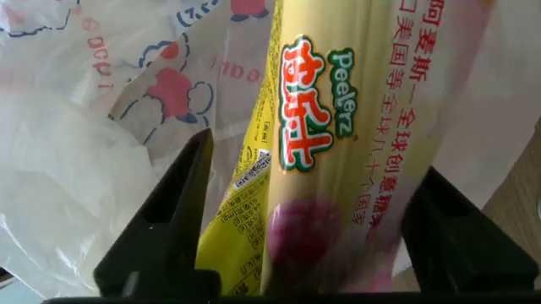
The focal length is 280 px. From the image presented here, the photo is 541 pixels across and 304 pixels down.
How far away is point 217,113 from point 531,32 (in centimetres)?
18.5

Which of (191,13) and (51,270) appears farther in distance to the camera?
(191,13)

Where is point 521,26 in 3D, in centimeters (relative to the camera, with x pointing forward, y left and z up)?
(11.1, -10.4, 5.1)

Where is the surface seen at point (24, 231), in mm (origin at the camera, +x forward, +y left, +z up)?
(145, 130, -44)

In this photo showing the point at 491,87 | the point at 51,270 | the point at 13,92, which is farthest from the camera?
the point at 13,92

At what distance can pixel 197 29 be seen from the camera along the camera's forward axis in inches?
8.63

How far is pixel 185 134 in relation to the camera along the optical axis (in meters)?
0.221

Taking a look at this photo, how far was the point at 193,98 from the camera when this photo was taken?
0.224 m

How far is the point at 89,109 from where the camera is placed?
0.221 m

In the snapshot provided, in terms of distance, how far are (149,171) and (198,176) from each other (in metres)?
0.140

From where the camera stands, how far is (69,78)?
0.672 ft

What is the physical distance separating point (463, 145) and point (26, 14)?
0.859 feet

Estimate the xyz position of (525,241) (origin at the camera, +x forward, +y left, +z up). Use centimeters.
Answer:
(18.8, -17.8, -6.3)

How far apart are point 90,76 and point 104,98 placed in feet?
0.066

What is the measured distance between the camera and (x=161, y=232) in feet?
0.238

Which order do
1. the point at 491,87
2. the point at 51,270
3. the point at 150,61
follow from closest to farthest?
the point at 491,87 → the point at 51,270 → the point at 150,61

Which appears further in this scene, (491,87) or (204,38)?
(204,38)

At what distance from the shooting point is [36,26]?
0.573 ft

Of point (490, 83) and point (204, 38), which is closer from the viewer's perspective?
point (490, 83)

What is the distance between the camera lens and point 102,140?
217mm

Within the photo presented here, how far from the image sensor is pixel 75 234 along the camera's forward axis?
150mm

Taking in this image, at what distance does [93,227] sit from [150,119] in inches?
4.06

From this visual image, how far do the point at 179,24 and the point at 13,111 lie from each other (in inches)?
4.96
